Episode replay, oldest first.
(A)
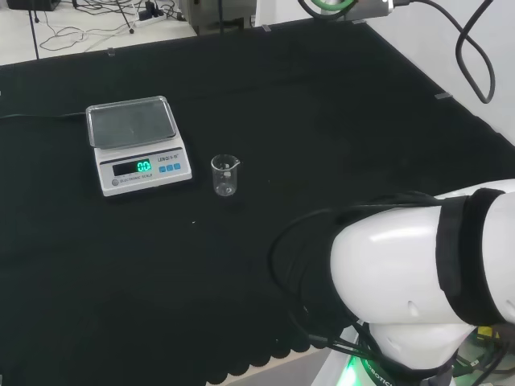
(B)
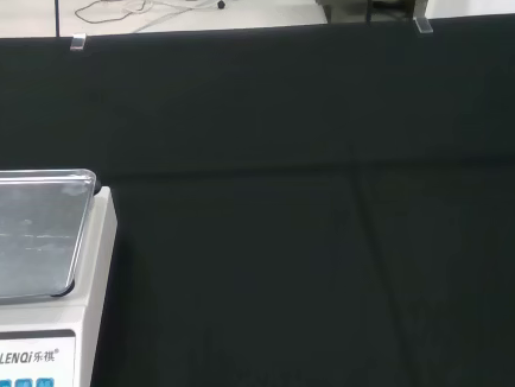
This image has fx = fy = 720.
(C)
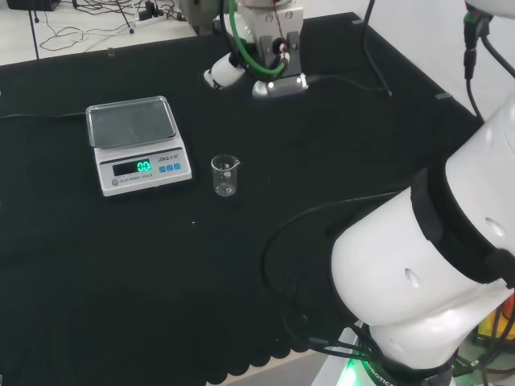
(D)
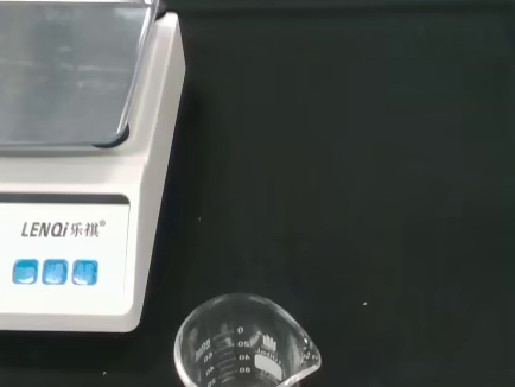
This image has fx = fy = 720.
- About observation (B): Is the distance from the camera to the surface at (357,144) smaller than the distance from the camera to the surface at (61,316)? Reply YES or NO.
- NO
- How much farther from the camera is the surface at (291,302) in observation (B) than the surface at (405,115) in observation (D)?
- 144 millimetres
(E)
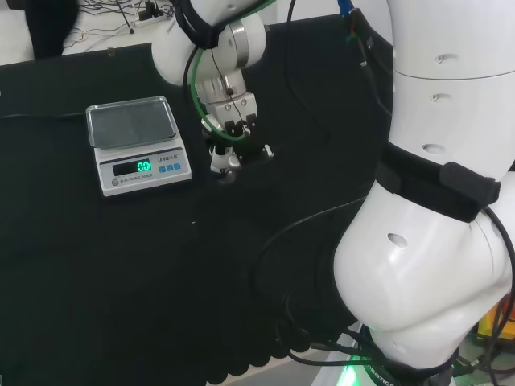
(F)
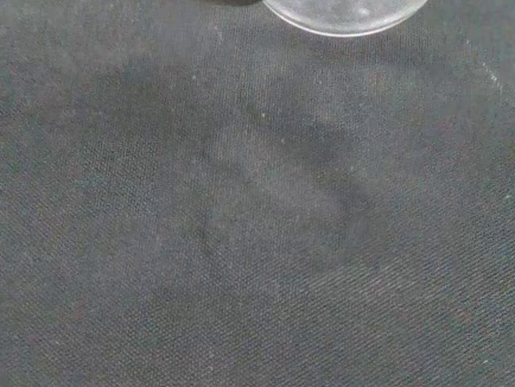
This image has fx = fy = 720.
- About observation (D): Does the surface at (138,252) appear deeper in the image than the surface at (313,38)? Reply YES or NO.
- NO
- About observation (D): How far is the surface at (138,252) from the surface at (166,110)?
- approx. 109 millimetres
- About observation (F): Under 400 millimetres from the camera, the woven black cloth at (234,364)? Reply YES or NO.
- YES
